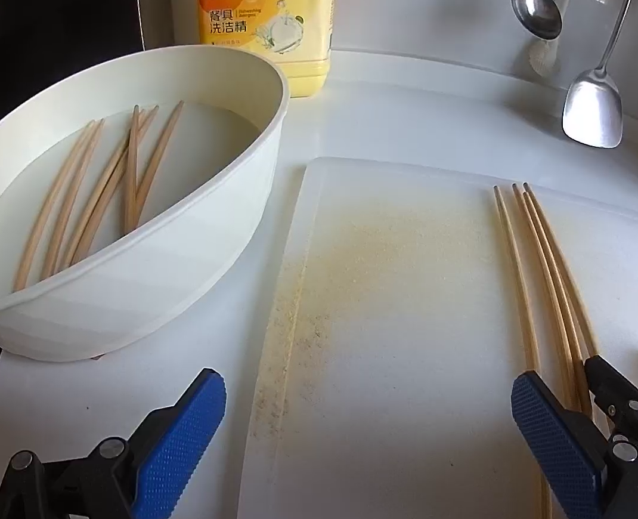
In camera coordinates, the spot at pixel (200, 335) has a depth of 18 cm.
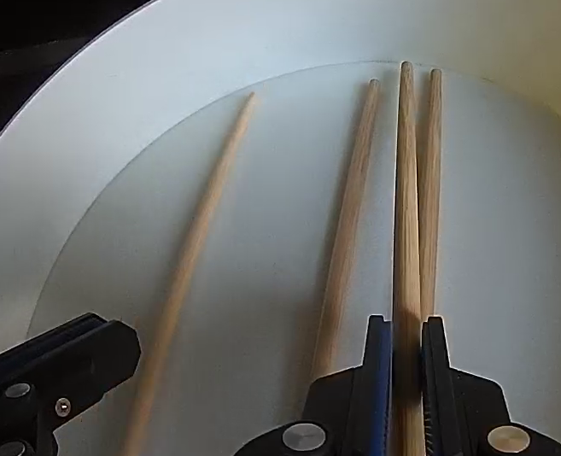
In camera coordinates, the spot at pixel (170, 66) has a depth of 22 cm.
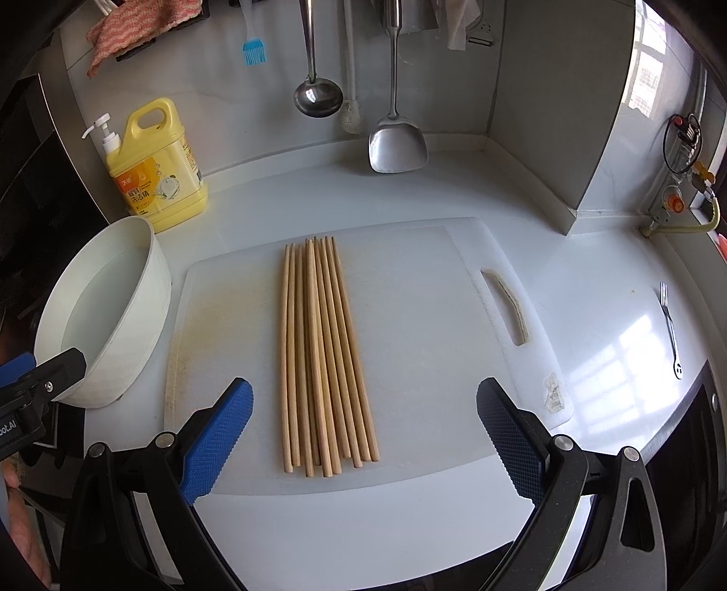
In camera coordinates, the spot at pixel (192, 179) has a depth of 34 cm.
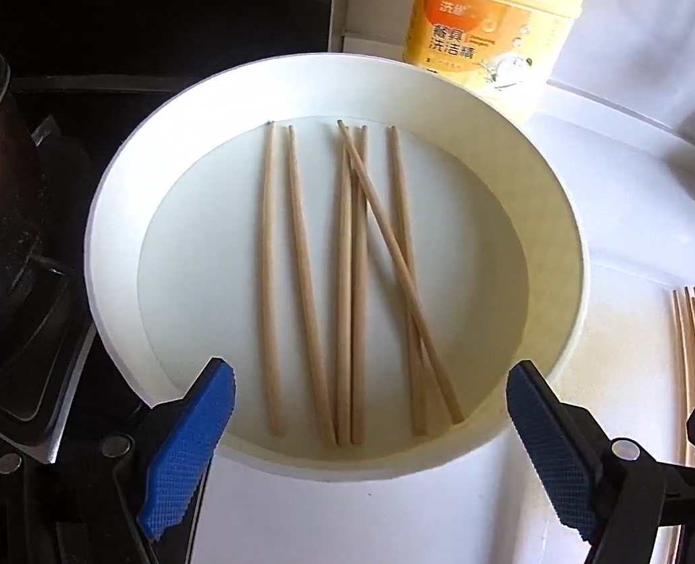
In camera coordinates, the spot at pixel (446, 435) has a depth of 20 cm.
